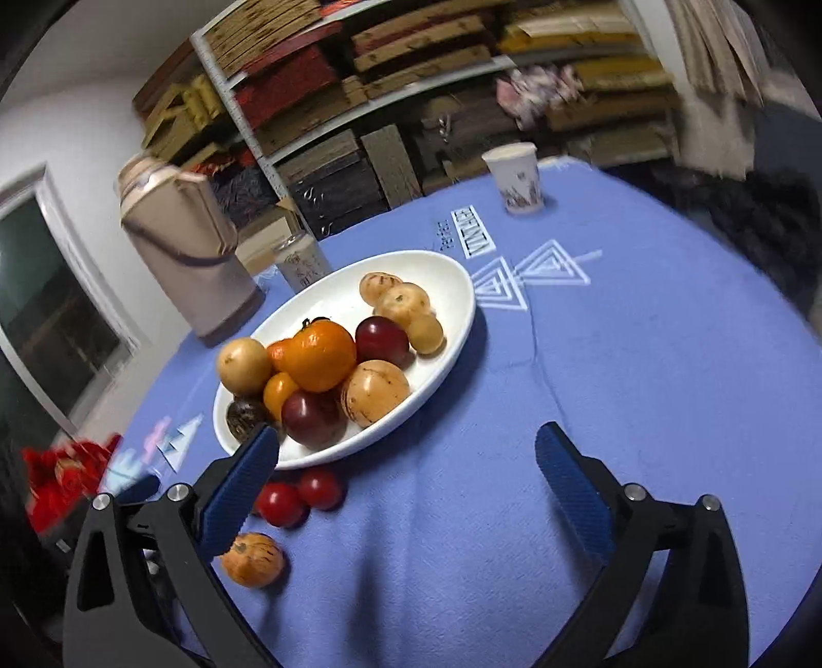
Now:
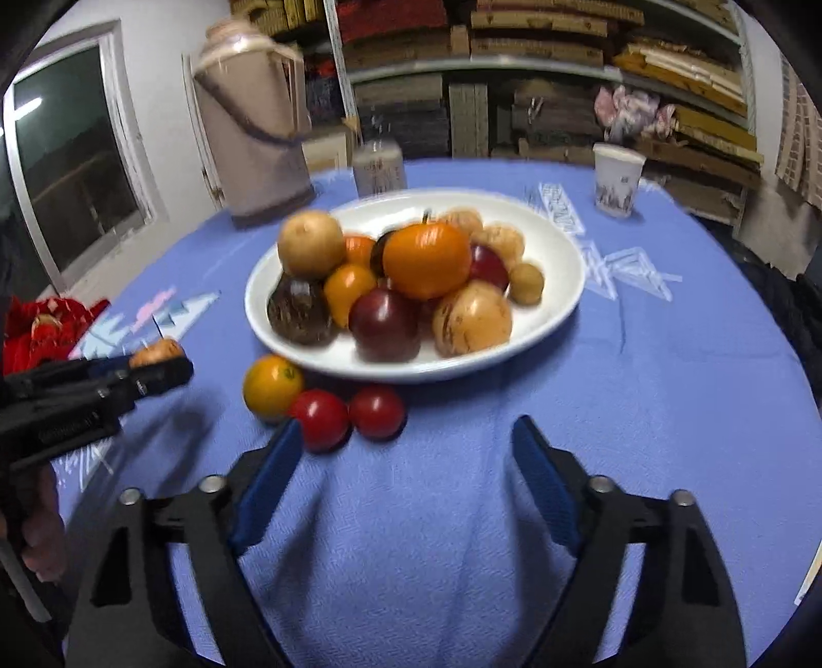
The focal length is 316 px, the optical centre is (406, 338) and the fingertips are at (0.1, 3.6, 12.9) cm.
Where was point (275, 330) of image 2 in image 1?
[238, 442]
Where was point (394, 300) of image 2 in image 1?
[308, 397]
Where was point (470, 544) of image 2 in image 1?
[406, 579]
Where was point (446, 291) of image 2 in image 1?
[341, 378]
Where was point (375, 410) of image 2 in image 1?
[315, 489]
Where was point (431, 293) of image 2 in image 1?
[327, 385]
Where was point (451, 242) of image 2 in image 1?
[330, 337]
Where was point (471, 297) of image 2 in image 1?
[359, 377]
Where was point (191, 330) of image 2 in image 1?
[187, 454]
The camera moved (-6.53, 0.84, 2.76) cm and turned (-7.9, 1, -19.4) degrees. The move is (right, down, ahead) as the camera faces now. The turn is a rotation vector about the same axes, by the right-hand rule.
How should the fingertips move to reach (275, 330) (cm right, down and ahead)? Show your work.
In image 1: (238, 442)
Lens distortion: too large to triangulate
Depth by eye ≈ 18.5 cm
Right of the camera ≈ -8.2 cm
Down from the camera ≈ -0.5 cm
From the fingertips = (right, down, depth) - fingertips = (-8.2, -0.5, 18.5) - (0.1, 3.6, 12.9) = (-8.3, -4.1, 5.6) cm
If I closed now, would that point be between the fingertips? no
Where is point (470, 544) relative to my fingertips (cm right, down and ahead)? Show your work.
In image 1: (406, 579)
Lens distortion: too large to triangulate
Depth by eye ≈ 11.0 cm
Right of the camera ≈ 2.7 cm
Down from the camera ≈ 8.6 cm
From the fingertips = (right, down, depth) - fingertips = (2.7, 8.6, 11.0) - (0.1, 3.6, 12.9) = (2.6, 5.0, -1.9) cm
If I closed now, would that point be between the fingertips? no
